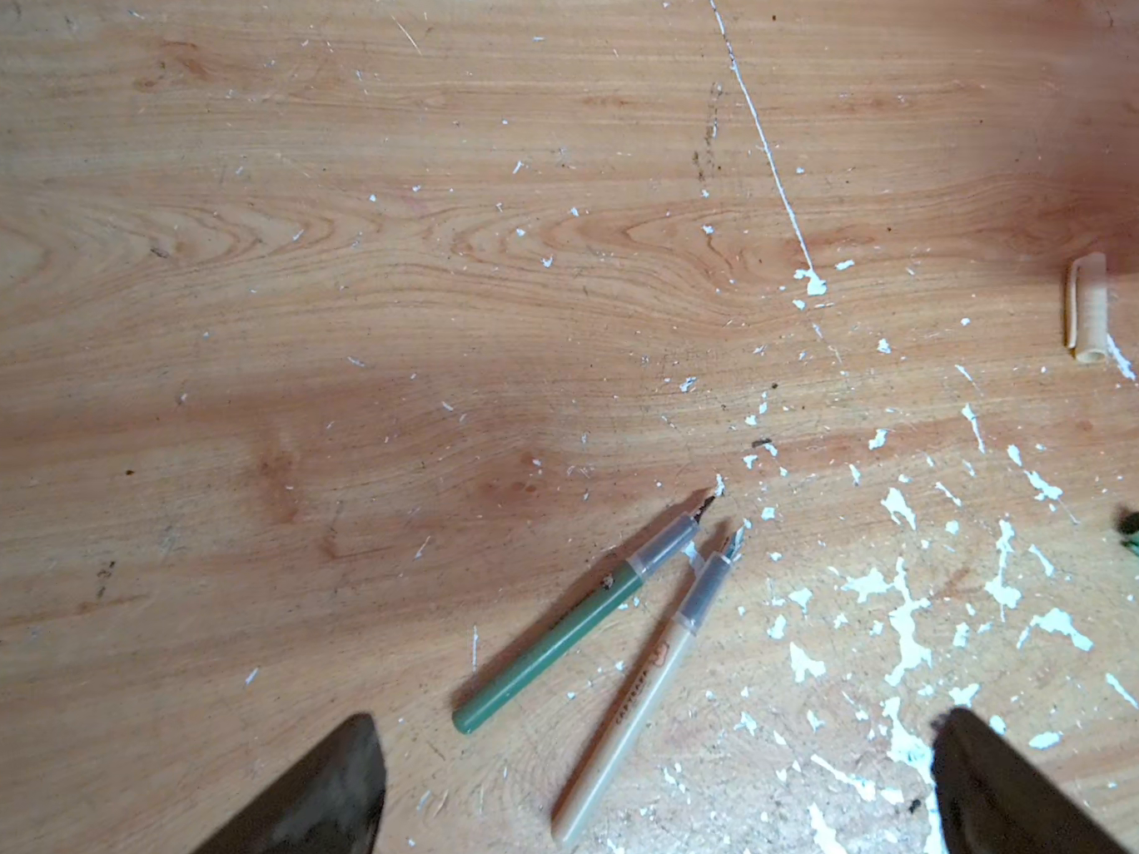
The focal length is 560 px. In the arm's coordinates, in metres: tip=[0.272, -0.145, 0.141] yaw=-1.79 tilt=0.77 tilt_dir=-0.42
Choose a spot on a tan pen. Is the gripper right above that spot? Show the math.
Tan pen: at (644, 685)
Where the gripper would land: (584, 663)
Offset right in the image ≈ 0.022 m
Offset up in the image ≈ -0.007 m
Image right, in the arm's axes = (cos(yaw), sin(yaw)) = (cos(-1.79), sin(-1.79)) = (-0.217, -0.976)
Image up, in the arm's axes = (-sin(yaw), cos(yaw)) = (0.976, -0.217)
Move = offset right · image right + offset up · image up = 0.022 · (-0.217, -0.976) + (-0.007) · (0.976, -0.217) = (-0.012, -0.020) m
New position = tip + move = (0.272, -0.145) + (-0.012, -0.020) = (0.260, -0.165) m
Distance to move = √((-0.012)² + (-0.020)²) = 0.023 m
Lined up (within 0.02 m)? 0.023 ≥ 0.02, so no
